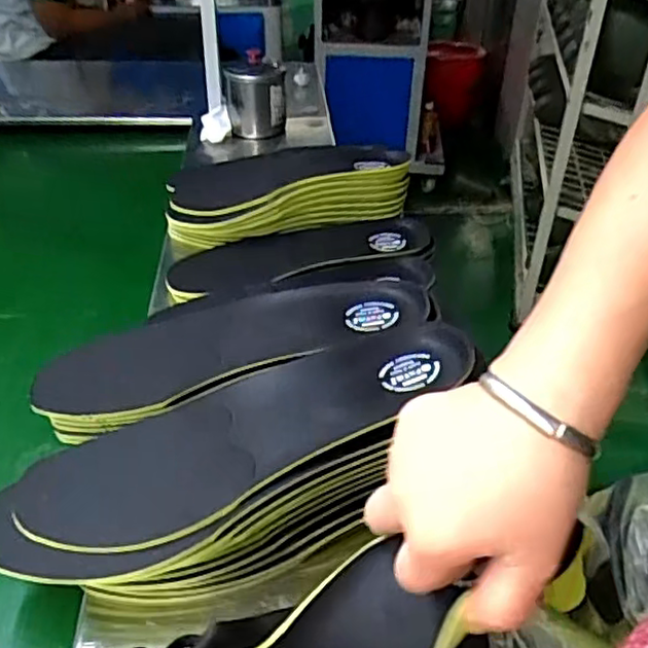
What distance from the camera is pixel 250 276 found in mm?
763

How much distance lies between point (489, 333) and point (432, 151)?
921 millimetres

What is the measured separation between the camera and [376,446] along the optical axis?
43.7 cm

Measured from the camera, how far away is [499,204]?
8.823ft

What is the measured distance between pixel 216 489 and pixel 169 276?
0.379m

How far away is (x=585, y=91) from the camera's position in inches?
51.43

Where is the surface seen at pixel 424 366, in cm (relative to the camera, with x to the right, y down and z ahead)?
(6.9, 3.0, 47.5)

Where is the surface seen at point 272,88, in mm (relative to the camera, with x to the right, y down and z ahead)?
(-87, -393, 1147)

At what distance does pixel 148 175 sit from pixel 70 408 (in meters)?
0.963

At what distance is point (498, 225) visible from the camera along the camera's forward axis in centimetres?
249.4

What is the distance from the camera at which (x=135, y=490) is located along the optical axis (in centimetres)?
46.7

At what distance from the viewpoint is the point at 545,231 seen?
1.602 metres

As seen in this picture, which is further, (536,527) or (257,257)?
(257,257)

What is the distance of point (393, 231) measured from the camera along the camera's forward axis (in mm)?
819

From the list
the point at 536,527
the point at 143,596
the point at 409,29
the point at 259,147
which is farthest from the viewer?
the point at 409,29

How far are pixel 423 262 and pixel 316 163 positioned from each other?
264 mm

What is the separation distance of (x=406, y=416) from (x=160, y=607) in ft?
0.860

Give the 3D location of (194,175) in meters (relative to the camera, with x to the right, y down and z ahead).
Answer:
(-0.181, -0.209, 0.964)

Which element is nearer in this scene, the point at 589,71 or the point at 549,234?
the point at 589,71

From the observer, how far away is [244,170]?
955 mm

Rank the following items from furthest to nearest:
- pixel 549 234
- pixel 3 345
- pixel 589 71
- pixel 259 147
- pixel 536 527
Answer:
pixel 549 234, pixel 589 71, pixel 259 147, pixel 3 345, pixel 536 527

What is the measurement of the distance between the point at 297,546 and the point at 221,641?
0.538 ft

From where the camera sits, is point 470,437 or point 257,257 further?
point 257,257
